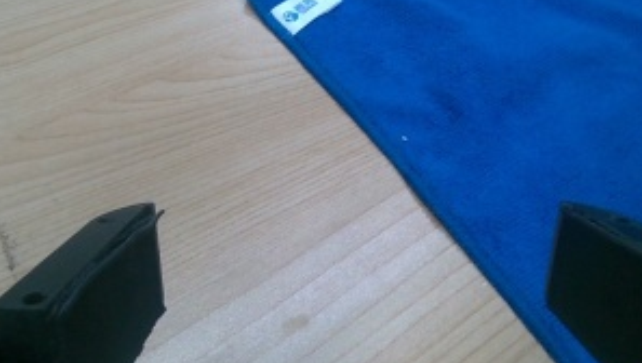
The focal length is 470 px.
Input: Depth to point (113, 323), please. Give it in millimetres. Don't use digits.
Output: Seventy-two millimetres
Input: Depth to point (109, 234), please. Give it in millimetres. Don't use digits.
Output: Seventy-eight millimetres
Input: Depth to point (132, 217), please. Give it in millimetres. Don't use digits.
Output: Eighty-four millimetres
Input: Depth to point (593, 143), please. Give it in millimetres. Don't use digits.
Output: Two hundred twenty-one millimetres
Input: Depth to point (623, 266), please. Give it in millimetres. Don't use digits.
Output: Eighty-two millimetres
Input: Depth to point (61, 320), please. Give it in millimetres. Don't use digits.
Output: Fifty-nine millimetres
Input: Can you tell how far point (22, 180) is from the camera, in millimetres? Don't use digits.
Output: One hundred seventy-five millimetres
Input: how far point (113, 323) from point (22, 180)
Give it in millimetres. Don't use digits.
Output: One hundred thirty-three millimetres
